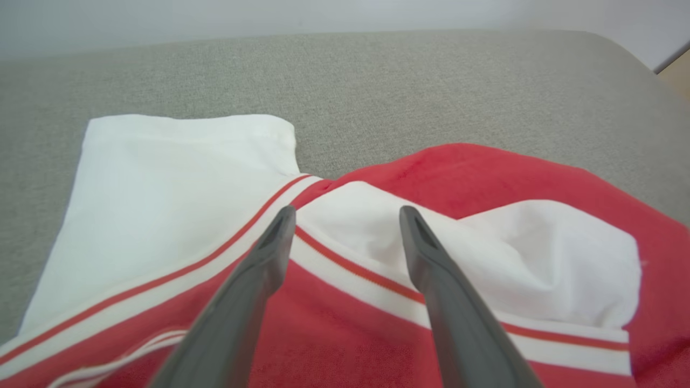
The surface at [302, 46] lies at roughly twenty-five centimetres from the camera.
From the viewpoint of this photo, the surface at [81, 40] is twenty-nine centimetres away.
From the viewpoint of this photo, the surface at [214, 212] is thirteen centimetres away.
Judging by eye, the surface at [69, 96] is eighteen centimetres from the camera.
The camera sees the surface at [354, 144] at a depth of eighteen centimetres.
In this photo, of the surface at [516, 106] and the surface at [325, 140], the one closer to the camera is the surface at [325, 140].
